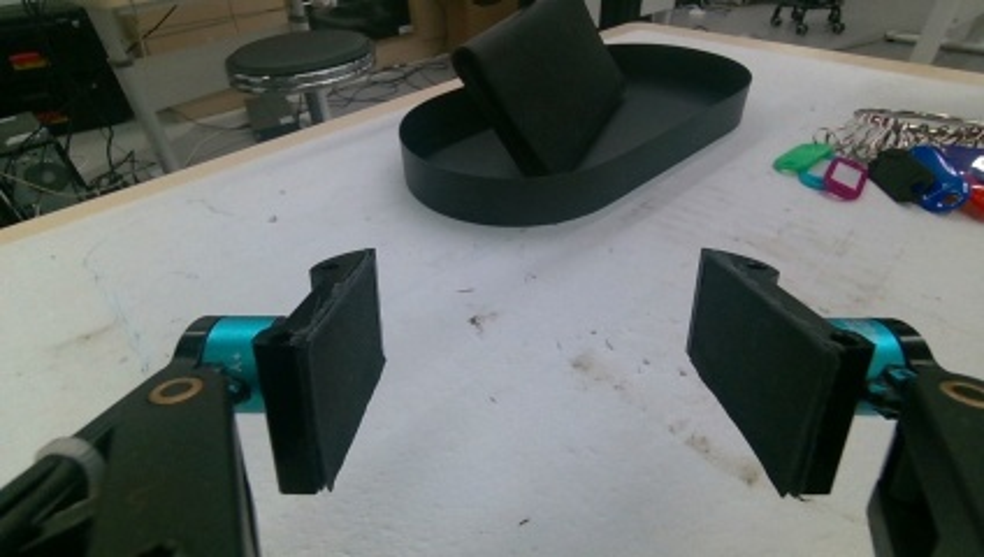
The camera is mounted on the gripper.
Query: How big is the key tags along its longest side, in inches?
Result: 1.3 inches
